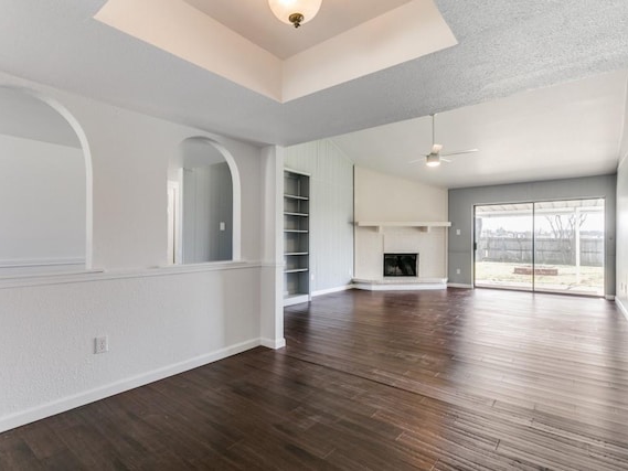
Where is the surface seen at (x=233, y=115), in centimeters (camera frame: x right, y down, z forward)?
(-68, -101, 279)

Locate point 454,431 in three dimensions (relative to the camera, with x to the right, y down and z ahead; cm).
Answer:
(88, 124, 208)

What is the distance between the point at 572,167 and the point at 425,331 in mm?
4929

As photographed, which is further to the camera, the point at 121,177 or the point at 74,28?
the point at 121,177

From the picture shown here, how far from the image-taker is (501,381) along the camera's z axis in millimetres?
2835

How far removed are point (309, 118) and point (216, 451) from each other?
252 cm

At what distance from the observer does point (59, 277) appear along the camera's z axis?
2335 millimetres

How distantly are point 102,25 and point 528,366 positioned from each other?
13.5 feet

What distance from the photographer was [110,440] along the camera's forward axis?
79.2 inches

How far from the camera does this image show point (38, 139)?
4096 millimetres

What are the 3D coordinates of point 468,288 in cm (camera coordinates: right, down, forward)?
(381, 131, 816)

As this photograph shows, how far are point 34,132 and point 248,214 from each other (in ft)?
8.70

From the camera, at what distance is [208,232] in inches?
240

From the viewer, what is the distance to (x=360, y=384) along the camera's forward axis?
278 cm

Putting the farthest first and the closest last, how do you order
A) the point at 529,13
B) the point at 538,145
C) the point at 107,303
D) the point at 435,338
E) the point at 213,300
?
the point at 538,145, the point at 435,338, the point at 213,300, the point at 107,303, the point at 529,13

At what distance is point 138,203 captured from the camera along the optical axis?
2745mm

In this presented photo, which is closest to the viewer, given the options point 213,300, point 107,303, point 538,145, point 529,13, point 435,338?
point 529,13

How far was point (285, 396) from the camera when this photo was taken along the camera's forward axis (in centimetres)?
257

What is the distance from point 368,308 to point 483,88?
165 inches

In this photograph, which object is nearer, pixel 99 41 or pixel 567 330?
pixel 99 41

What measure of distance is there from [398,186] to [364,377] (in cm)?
634

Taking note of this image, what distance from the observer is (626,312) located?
5.10m

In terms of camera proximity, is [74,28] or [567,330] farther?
[567,330]
